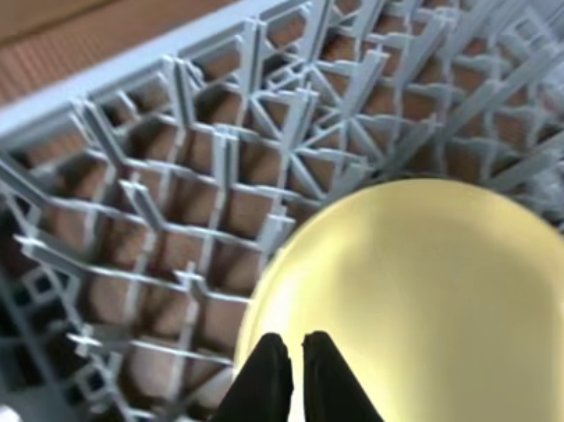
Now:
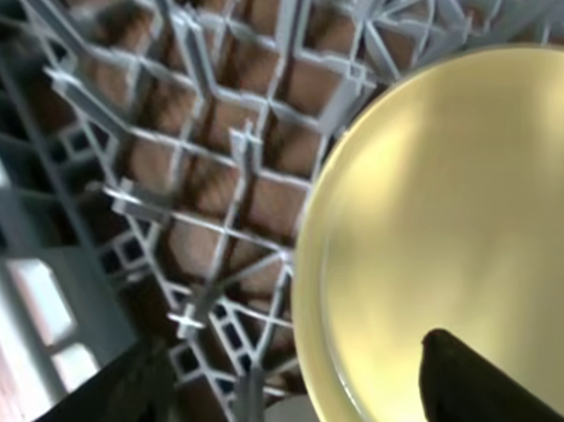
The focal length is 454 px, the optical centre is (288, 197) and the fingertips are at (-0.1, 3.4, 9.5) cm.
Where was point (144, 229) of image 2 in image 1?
[105, 360]
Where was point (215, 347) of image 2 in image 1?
out of view
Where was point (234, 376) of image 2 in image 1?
out of view
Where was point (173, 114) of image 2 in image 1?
[128, 249]
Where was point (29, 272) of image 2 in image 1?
out of view
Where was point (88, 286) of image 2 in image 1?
out of view
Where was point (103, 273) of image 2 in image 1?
[68, 407]
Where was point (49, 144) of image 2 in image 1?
[14, 289]
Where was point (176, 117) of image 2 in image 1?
[130, 251]
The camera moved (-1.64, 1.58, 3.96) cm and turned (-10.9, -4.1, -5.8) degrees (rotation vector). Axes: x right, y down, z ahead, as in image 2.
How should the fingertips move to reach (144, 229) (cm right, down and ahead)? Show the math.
Same point in image 1: (105, 360)
Lens distortion: small, but the point shifts too little to triangulate reliably
Depth ≈ 24.6 cm
Right of the camera = (x - centre x) × depth / focal length = (144 - 288) × 24.6 / 454 = -7.8 cm
Down from the camera = (y - centre y) × depth / focal length = (229 - 197) × 24.6 / 454 = 1.7 cm
Offset = (right, down, depth) - fingertips = (-7.8, 1.7, 24.6) - (-0.1, 3.4, 9.5) = (-7.7, -1.7, 15.1) cm
Between the fingers? no
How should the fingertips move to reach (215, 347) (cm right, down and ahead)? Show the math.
Same point in image 1: out of view, so can't triangulate
Depth ≈ 24.6 cm
Right of the camera = (x - centre x) × depth / focal length = (215 - 288) × 24.6 / 454 = -4.0 cm
Down from the camera = (y - centre y) × depth / focal length = (347 - 197) × 24.6 / 454 = 8.1 cm
Offset = (right, down, depth) - fingertips = (-4.0, 8.1, 24.6) - (-0.1, 3.4, 9.5) = (-3.9, 4.7, 15.1) cm
Between the fingers? no
